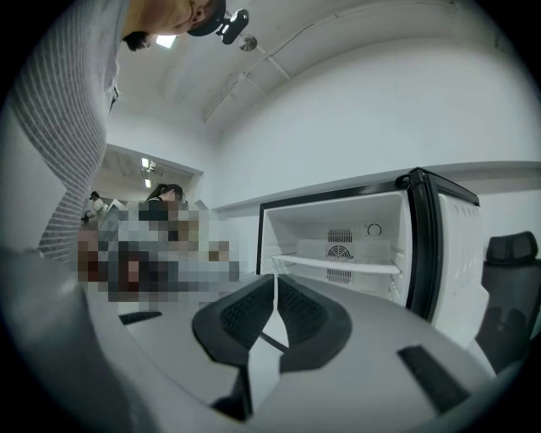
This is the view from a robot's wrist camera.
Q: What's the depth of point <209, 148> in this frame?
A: about 2.25 meters
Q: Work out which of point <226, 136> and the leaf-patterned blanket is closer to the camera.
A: I don't see any leaf-patterned blanket in this image.
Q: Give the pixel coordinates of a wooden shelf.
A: This photo doesn't show any wooden shelf.
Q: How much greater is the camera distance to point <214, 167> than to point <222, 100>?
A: about 0.63 meters
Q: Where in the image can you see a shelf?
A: <338, 265>
